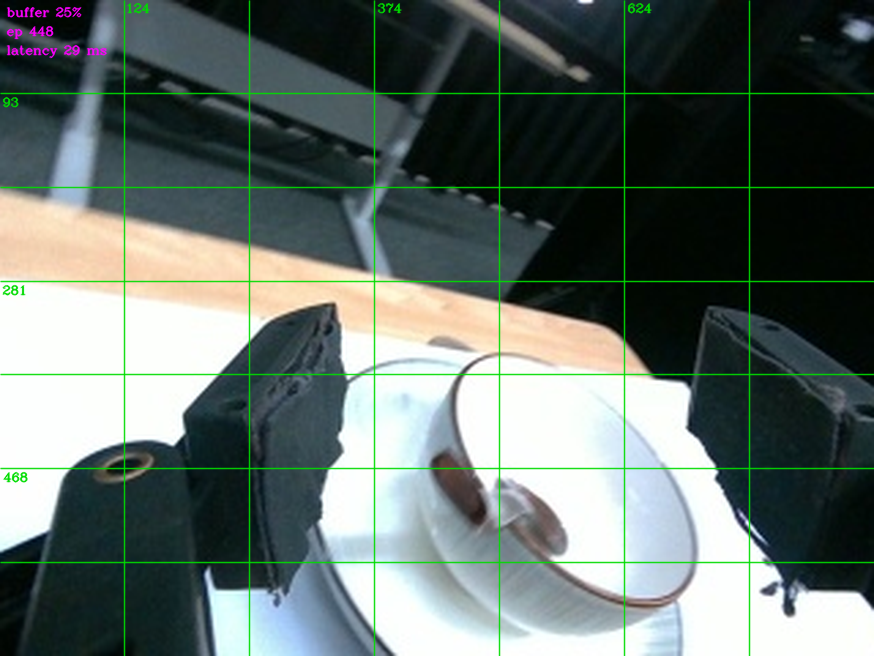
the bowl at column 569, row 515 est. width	9.3 cm
